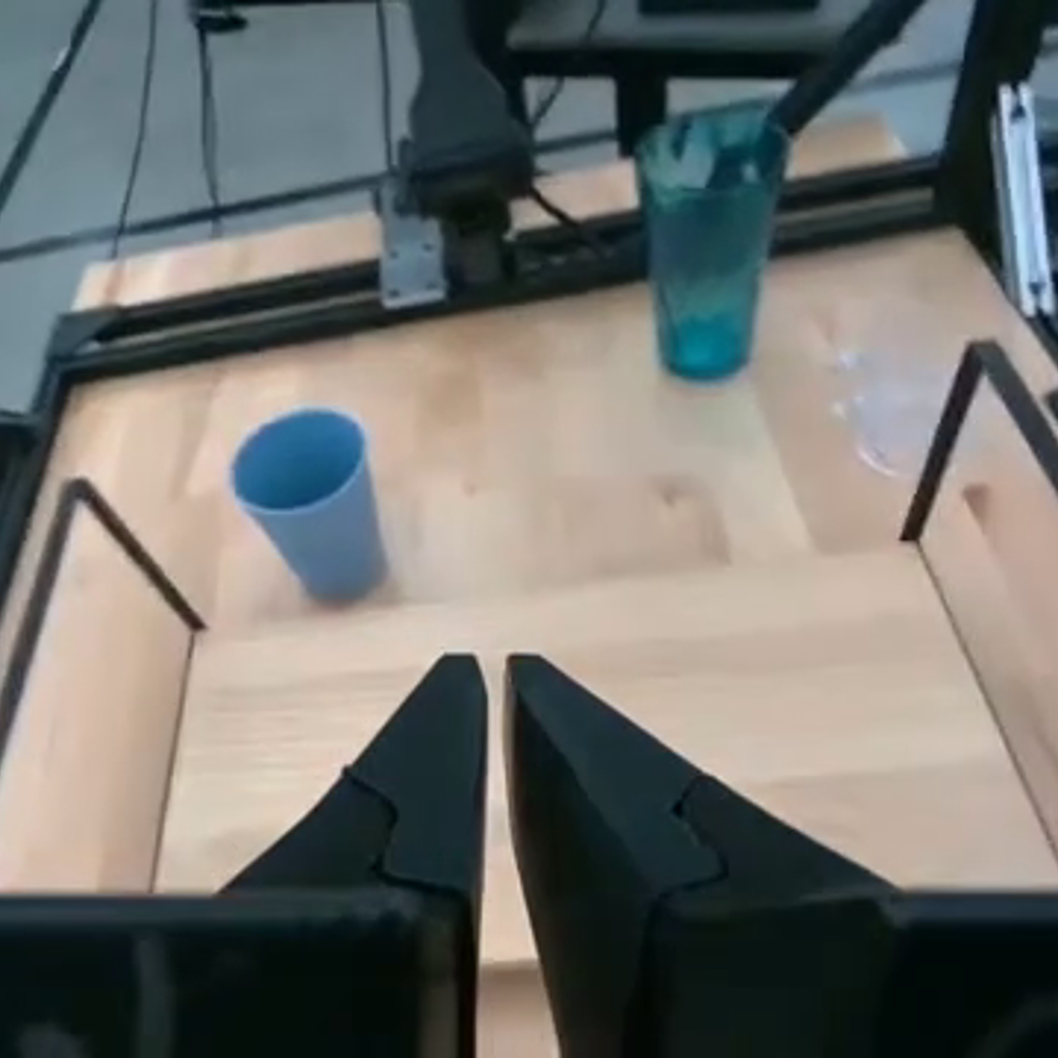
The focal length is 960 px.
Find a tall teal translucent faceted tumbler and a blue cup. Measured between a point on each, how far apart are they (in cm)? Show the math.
Tall teal translucent faceted tumbler: pixel (709, 160), depth ≈ 60.0 cm
Blue cup: pixel (298, 471), depth ≈ 58.2 cm
Difference across the image ≈ 32.6 cm
Depth difference = 60.0 - 58.2 = 1.8 cm
Total distance = sqrt(difference across the image^2 + depth difference^2) = sqrt(32.6^2 + 1.8^2) = 32.6 cm
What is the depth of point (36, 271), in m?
2.697
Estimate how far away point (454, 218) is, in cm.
73.0
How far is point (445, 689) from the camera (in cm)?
9.5
